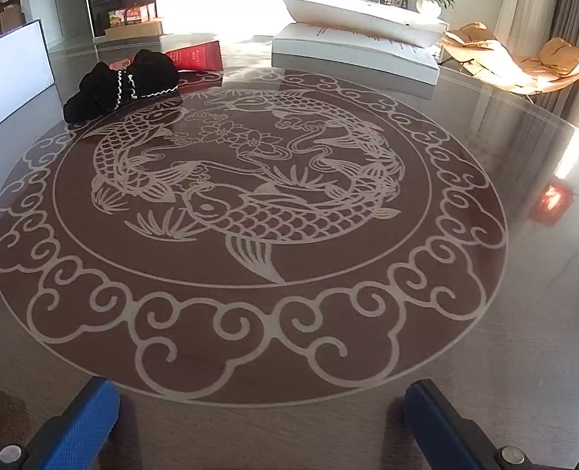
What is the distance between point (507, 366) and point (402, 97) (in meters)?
0.268

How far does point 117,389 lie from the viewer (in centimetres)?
10.0

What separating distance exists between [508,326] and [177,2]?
3251 millimetres

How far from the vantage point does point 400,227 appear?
0.553ft

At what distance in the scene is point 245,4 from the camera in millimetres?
2321

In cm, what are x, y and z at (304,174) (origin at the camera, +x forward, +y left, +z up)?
(19.3, -0.9, 3.5)

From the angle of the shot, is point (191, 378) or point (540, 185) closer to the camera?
point (191, 378)

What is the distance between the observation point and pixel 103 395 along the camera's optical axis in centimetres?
8.6

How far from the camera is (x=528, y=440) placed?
3.66 inches

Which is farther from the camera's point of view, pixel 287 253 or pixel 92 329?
pixel 287 253

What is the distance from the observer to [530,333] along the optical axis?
0.422 ft

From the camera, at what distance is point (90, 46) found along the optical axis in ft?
1.635

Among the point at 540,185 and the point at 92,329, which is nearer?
the point at 92,329

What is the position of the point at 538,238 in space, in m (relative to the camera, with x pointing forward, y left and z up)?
(0.178, -0.164, 0.005)

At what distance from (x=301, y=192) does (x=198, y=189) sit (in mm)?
56

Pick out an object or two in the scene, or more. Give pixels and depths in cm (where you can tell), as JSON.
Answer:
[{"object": "red packet", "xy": [198, 56], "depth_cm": 30.8}, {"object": "round table", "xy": [555, 346]}, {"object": "white box", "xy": [356, 47], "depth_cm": 35.2}]

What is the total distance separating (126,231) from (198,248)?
4.1 cm

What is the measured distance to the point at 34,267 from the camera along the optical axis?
135 millimetres
